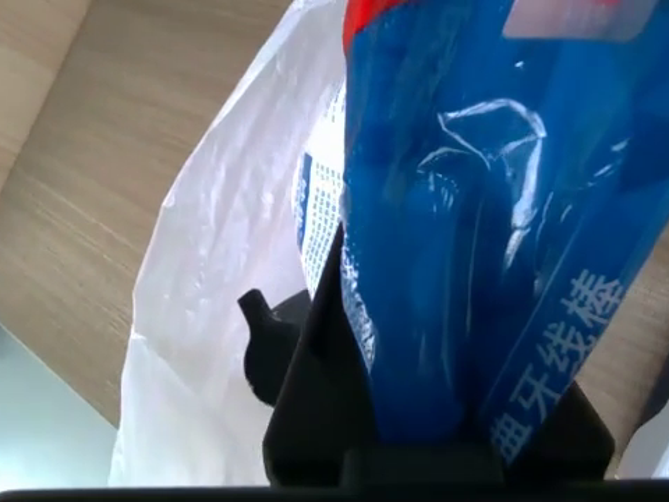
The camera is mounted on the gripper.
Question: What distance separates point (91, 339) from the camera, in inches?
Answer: Around 14.8 inches

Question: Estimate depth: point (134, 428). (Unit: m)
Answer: Around 0.248 meters

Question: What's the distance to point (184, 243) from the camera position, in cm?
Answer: Around 25.1 centimeters

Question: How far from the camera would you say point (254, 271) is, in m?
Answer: Around 0.252 meters

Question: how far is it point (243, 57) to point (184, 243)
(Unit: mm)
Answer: Around 197 millimeters

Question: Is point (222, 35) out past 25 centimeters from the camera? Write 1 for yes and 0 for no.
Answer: 1

